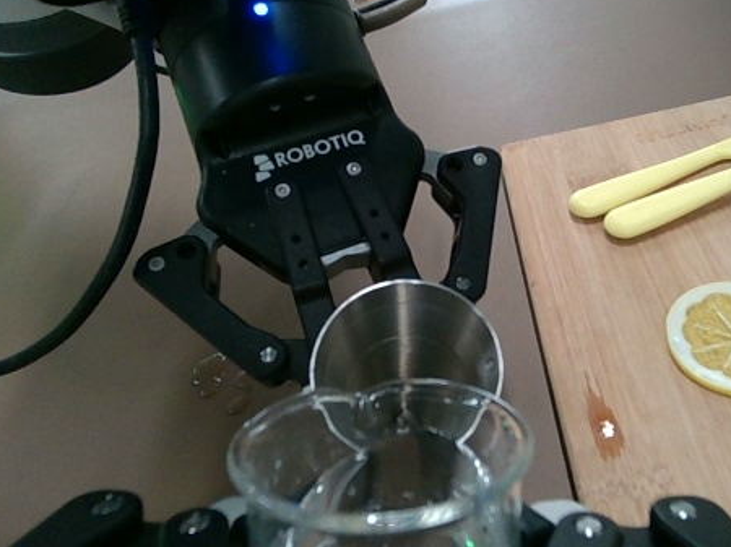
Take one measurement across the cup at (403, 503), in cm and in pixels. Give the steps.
Real size ≈ 5.0 cm
Edge pixels: (244, 503), (520, 503)
Size in the image = 520 - 244 = 276 px
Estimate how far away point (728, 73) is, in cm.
44.7
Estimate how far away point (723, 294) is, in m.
0.286
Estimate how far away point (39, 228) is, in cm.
50.0
